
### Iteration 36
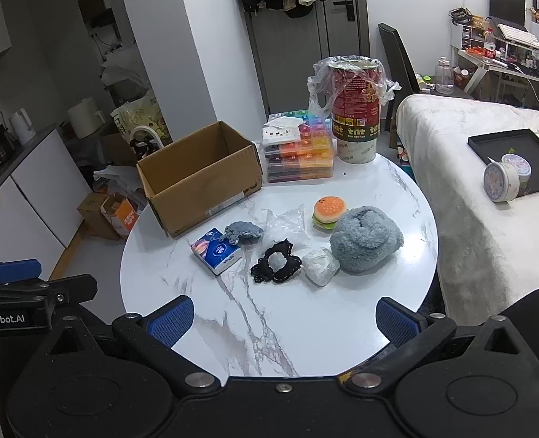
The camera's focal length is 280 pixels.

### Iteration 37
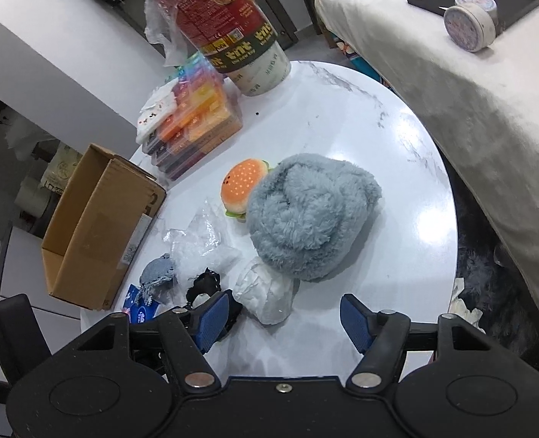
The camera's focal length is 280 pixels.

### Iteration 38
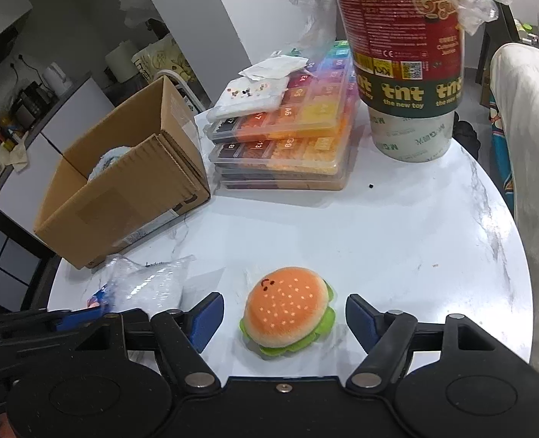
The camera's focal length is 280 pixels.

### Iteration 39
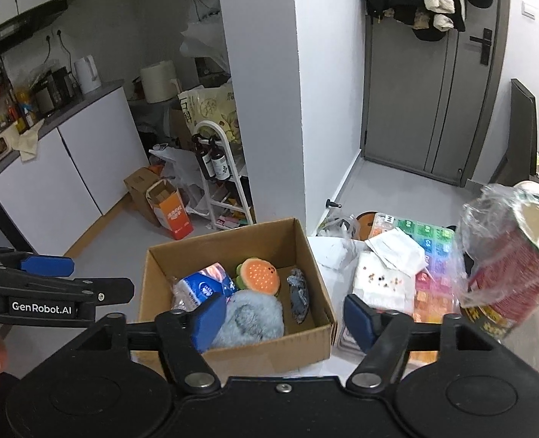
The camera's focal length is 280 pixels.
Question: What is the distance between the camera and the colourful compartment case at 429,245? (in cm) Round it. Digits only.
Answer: 35

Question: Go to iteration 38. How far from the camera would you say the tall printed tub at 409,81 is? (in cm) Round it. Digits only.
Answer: 17

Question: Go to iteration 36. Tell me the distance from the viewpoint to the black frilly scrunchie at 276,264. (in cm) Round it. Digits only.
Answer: 39

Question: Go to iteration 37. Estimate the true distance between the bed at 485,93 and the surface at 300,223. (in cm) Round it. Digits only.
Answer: 60

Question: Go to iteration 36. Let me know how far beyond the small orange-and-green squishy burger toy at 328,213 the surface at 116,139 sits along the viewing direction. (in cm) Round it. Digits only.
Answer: 118

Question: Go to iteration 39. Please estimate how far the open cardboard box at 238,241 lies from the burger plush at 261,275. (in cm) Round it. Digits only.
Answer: 5

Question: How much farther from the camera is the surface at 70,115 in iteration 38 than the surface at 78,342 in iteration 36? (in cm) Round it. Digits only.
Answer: 126

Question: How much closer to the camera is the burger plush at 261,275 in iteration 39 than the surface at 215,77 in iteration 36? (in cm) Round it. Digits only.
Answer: 77

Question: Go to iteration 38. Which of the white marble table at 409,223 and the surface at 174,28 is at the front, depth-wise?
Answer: white marble table at 409,223

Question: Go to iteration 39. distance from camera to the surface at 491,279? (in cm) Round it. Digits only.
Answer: 20

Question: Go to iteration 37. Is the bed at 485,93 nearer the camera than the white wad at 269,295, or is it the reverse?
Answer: white wad

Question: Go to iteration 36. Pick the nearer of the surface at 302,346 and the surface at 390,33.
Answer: surface at 302,346

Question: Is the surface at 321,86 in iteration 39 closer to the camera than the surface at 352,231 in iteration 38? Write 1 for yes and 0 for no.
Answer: 0

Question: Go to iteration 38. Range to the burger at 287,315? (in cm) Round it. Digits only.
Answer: 17

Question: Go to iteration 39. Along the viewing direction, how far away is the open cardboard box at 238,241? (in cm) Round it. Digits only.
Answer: 36

